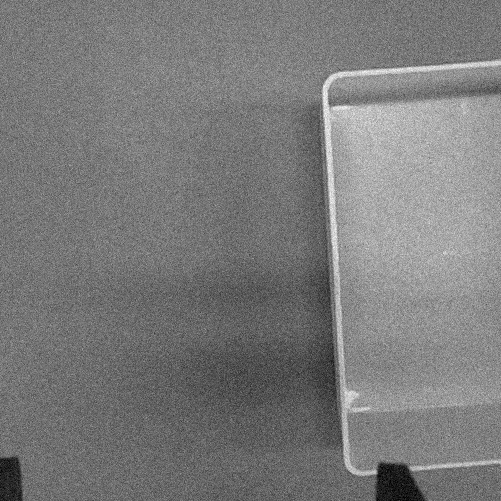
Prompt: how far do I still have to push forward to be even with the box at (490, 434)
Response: The gripper's remaining advance to be level with the box at (490, 434) is 350 mm.

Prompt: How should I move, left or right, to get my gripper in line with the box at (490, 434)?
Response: For alignment with the box at (490, 434), the direction of travel is right.

